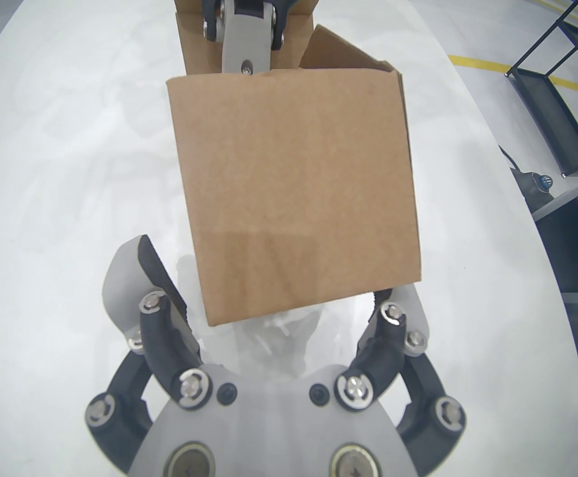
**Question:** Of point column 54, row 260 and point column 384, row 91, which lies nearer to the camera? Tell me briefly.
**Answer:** Point column 384, row 91 is nearer the lens.

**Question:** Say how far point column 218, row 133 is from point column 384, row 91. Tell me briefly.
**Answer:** 2.4 inches or so.

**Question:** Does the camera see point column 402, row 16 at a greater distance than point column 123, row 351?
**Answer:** yes

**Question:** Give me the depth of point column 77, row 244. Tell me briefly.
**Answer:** Its depth is about 5.9 inches.

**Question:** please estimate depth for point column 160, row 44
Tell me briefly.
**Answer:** Roughly 8.6 inches.

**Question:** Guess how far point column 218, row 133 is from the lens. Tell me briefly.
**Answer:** I'd say 2.8 inches.

